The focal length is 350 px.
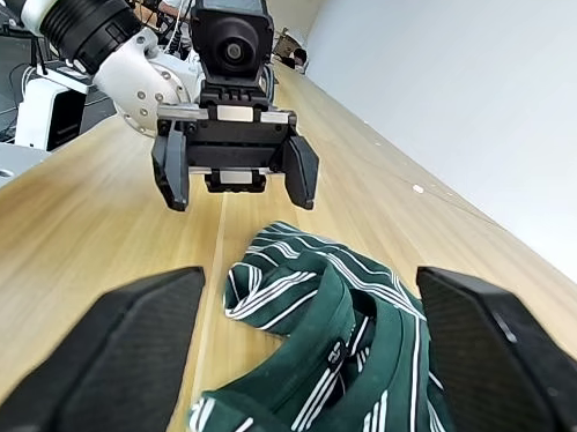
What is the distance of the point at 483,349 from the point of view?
0.211 feet

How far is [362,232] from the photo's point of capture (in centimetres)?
49.4

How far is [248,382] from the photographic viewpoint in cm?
17.9

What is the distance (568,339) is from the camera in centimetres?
43.7

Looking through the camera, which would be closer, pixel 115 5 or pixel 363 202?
pixel 115 5

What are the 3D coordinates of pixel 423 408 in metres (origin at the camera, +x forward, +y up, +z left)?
(0.175, -0.100, -0.070)

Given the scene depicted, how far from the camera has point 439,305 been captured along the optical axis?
84mm

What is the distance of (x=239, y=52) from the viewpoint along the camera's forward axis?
0.740 ft

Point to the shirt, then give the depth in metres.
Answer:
(330,415), 0.169 metres

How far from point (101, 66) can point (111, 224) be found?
0.120 meters

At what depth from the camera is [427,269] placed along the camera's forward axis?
9.3cm

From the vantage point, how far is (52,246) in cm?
22.0

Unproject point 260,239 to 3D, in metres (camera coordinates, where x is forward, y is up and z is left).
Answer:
(0.310, -0.021, 0.025)

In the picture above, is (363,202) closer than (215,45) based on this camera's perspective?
No

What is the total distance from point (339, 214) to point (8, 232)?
0.390 meters

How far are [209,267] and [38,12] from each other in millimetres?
214

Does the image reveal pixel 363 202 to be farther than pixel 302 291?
Yes

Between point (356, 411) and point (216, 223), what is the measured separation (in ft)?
0.709
